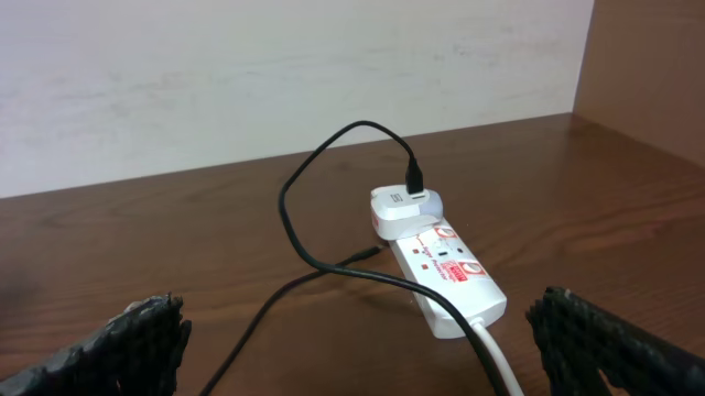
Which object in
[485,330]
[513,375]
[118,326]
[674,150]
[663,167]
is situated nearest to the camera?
[118,326]

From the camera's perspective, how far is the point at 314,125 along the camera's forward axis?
589mm

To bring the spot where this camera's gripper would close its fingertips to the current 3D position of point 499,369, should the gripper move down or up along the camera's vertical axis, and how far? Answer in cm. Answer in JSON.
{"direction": "down", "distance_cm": 7.9}

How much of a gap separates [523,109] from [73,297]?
2.338 feet

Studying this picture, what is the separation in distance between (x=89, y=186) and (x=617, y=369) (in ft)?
2.25

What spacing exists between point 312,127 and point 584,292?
43.5 centimetres

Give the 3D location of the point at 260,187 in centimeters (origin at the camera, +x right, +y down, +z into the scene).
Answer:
(-12.7, -1.3, 51.3)

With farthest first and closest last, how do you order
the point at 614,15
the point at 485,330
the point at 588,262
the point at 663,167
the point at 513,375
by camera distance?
the point at 614,15, the point at 663,167, the point at 588,262, the point at 485,330, the point at 513,375

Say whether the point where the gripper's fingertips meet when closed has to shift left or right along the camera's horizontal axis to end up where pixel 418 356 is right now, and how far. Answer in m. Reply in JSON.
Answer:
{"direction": "right", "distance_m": 0.052}

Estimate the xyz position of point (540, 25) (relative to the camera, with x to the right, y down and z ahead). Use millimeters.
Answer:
(314, -281, 582)

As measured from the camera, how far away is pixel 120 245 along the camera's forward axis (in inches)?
16.63

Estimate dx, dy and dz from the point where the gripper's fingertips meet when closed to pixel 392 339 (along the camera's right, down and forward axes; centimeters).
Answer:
(3.5, 7.8, 18.6)

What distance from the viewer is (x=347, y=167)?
54.4 cm

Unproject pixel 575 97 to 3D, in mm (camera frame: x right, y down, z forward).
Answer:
(419, -183, 656)

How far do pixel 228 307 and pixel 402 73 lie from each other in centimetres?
43.7

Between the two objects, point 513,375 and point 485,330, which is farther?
point 485,330

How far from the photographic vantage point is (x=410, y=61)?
1.864 ft

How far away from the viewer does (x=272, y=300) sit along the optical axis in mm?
325

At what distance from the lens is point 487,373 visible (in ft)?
0.80

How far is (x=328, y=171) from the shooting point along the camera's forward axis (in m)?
0.54

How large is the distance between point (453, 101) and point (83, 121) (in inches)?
22.87

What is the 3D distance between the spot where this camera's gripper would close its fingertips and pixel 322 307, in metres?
0.23

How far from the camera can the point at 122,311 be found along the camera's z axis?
0.33 m

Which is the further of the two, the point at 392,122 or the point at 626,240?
the point at 392,122

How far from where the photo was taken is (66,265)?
0.40 m

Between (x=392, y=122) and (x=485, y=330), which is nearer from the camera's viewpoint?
(x=485, y=330)

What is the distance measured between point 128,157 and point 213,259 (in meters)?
0.29
